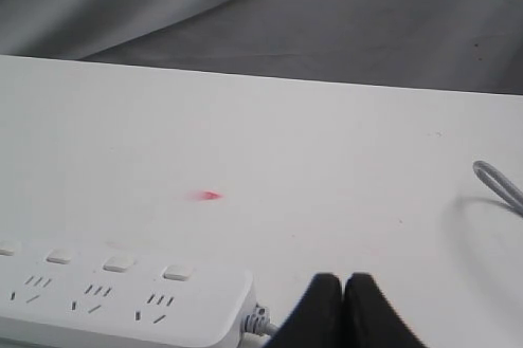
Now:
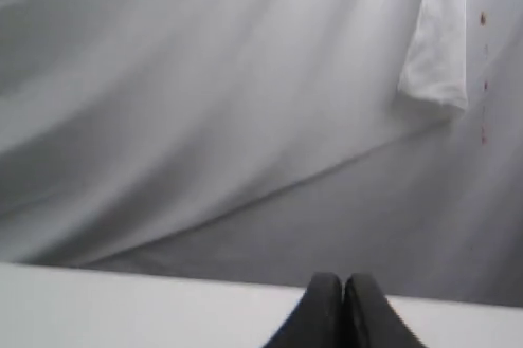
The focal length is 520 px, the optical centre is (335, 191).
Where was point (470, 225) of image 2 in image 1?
[481, 16]
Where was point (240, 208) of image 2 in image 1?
[232, 0]
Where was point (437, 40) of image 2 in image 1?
out of view
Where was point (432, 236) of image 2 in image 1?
[439, 29]
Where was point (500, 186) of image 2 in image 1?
out of view
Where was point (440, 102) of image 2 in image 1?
out of view
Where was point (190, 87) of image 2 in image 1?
out of view
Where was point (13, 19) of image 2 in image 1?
out of view
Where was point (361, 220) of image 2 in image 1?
[363, 12]
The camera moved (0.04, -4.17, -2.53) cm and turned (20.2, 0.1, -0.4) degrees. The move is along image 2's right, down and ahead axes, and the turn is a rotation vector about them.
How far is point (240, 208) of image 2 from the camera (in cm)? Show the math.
Same point in image 1: (232, 0)
Lens distortion: small
With the camera's turn undone = (232, 0) rotated by (-20.2, -0.1, 0.4) degrees = (238, 191)
Parallax in y = 191 - 208 = -17 px
Pixels from centre = 191 - 191 = 0 px
Depth = (focal length · move down - pixels from centre · move ahead) / parallax = (520 · (-4.17) - 0 · (-2.53)) / (-17) = (-2168.4 - 0) / (-17) = -2168.4 / (-17) = 127.6 cm
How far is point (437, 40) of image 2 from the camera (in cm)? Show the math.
Same point in image 1: out of view, so can't triangulate
Depth by eye ≈ 111.4 cm
